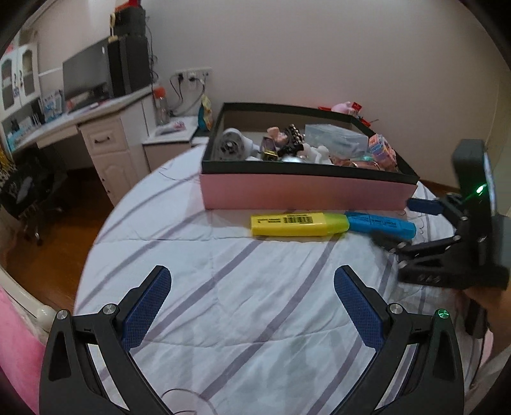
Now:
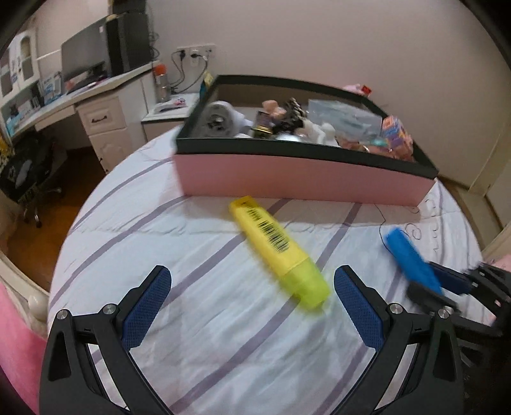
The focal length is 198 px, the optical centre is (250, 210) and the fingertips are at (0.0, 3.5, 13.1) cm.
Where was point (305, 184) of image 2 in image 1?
[307, 197]
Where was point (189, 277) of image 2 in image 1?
[219, 272]
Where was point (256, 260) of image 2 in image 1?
[273, 256]
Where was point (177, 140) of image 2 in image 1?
[202, 162]
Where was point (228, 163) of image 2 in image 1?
[245, 181]
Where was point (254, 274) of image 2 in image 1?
[273, 267]
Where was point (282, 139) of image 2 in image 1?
[287, 160]
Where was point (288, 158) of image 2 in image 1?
[292, 176]
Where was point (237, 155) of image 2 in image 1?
[251, 174]
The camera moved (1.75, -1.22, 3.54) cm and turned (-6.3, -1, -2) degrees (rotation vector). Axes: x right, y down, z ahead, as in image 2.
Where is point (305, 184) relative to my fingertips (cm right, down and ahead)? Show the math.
Same point in image 1: (307, 197)
Lens distortion: small
With the camera's turn undone = (307, 197) rotated by (6.3, 1, 2) degrees = (312, 177)
Parallax in x = 312 − 305 = 7 px, too small to triangulate
Depth by eye ≈ 16.3 cm
Right of the camera ≈ 4.7 cm
Down from the camera ≈ -2.2 cm
Offset = (right, down, depth) − fingertips = (4.7, -2.2, 16.3) − (0.0, 3.5, 13.1) = (4.7, -5.7, 3.2) cm
If I closed now, would that point be between the fingertips? no
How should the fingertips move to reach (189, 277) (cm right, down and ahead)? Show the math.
Same point in image 1: (219, 272)
Lens distortion: too large to triangulate
Depth by eye ≈ 12.4 cm
Right of the camera ≈ -4.2 cm
Down from the camera ≈ 4.6 cm
Offset = (right, down, depth) − fingertips = (-4.2, 4.6, 12.4) − (0.0, 3.5, 13.1) = (-4.2, 1.1, -0.7) cm
If I closed now, would that point be between the fingertips? maybe
